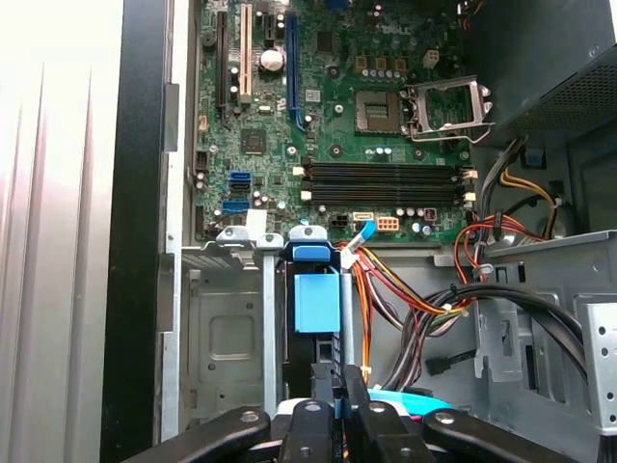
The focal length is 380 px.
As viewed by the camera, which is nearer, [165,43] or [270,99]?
[165,43]

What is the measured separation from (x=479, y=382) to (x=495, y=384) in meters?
0.019

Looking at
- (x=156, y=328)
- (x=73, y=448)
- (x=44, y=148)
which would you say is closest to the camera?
(x=156, y=328)

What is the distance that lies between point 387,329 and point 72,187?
0.963 feet

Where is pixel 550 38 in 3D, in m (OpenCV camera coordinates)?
(0.167, -0.137, 0.260)

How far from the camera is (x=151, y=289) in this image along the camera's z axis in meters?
0.148

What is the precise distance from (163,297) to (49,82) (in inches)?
11.31

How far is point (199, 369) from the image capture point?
0.306 meters

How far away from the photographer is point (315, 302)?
0.567 feet

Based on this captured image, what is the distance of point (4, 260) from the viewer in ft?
1.005

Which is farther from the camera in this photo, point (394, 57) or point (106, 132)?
point (394, 57)

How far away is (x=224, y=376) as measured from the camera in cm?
30.8

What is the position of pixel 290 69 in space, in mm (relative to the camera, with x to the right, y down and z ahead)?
(-16, -148, 338)

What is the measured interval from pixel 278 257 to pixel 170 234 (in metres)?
0.049

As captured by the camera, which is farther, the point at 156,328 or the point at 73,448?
the point at 73,448

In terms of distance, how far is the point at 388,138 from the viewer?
34.0 centimetres

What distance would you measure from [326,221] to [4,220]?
0.265 m

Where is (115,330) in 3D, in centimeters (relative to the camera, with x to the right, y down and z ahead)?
(-7.4, 3.6, 14.5)

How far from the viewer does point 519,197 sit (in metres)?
0.354

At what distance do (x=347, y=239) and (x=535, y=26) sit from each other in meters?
0.209

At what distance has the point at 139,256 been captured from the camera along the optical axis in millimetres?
149

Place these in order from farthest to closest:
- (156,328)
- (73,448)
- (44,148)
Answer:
(44,148) → (73,448) → (156,328)

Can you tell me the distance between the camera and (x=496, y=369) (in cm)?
27.9
